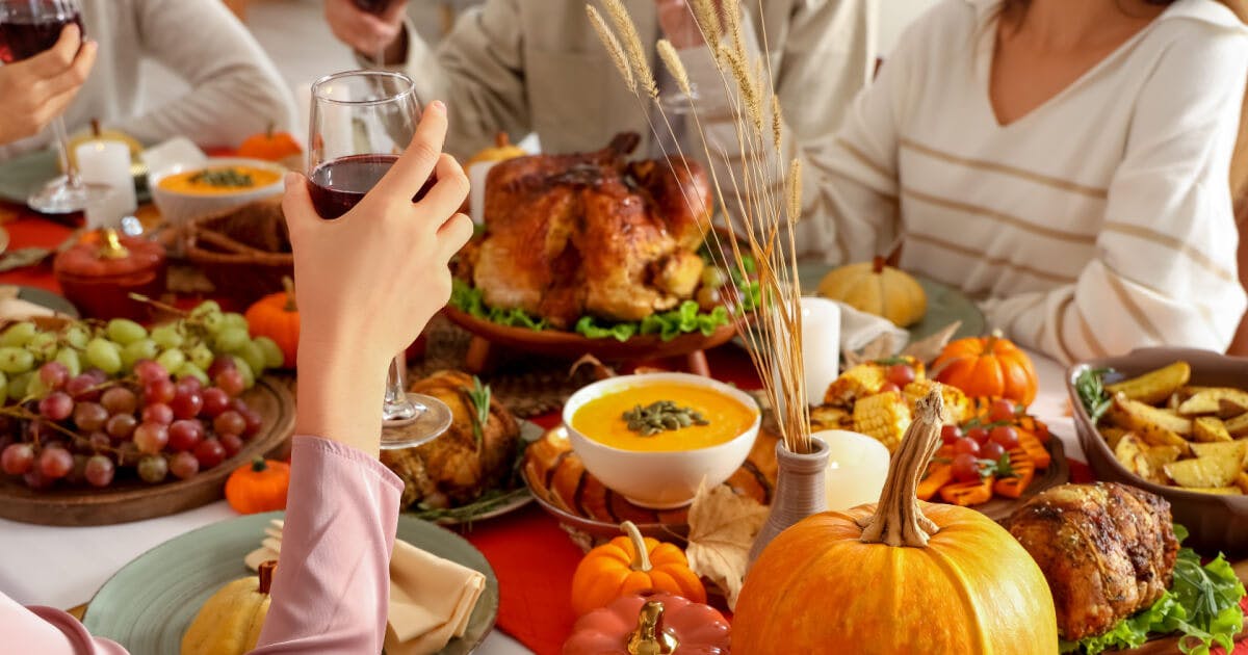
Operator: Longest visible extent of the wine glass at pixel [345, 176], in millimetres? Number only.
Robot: 205
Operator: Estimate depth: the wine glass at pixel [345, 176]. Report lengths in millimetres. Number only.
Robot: 915
